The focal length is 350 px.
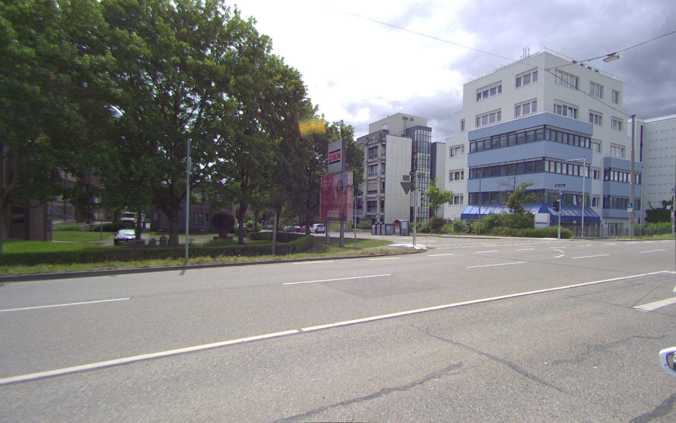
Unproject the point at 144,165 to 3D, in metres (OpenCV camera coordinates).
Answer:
(-8.54, -2.01, 15.07)

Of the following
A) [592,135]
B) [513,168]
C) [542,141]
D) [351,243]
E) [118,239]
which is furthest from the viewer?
[592,135]

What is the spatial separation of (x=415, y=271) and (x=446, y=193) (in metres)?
37.3

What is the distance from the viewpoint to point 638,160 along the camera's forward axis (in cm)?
6385

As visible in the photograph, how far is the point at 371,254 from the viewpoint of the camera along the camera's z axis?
14.1 meters

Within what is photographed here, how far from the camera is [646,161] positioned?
62.8 metres

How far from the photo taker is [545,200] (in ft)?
137

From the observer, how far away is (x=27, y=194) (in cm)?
1333

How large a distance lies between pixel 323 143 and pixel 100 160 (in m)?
16.6

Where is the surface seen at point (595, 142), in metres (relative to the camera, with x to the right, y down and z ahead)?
(36.00, -9.63, 48.91)

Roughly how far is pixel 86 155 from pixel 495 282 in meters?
14.9

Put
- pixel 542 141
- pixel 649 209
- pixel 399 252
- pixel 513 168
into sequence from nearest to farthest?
pixel 399 252
pixel 542 141
pixel 513 168
pixel 649 209

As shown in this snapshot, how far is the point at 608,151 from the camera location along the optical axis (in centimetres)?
5039

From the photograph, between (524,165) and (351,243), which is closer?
(351,243)

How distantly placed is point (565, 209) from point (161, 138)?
44.1m

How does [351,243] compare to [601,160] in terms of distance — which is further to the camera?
[601,160]

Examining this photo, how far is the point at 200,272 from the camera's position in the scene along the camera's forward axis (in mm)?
8960

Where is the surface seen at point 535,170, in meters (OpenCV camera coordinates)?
(23.48, -5.08, 41.81)

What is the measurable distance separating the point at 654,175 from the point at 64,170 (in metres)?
82.6

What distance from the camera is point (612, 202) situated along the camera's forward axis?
49.6m

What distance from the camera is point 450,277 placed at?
28.1ft

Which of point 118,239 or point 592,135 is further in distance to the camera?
point 592,135

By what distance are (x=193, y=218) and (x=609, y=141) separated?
2384 inches
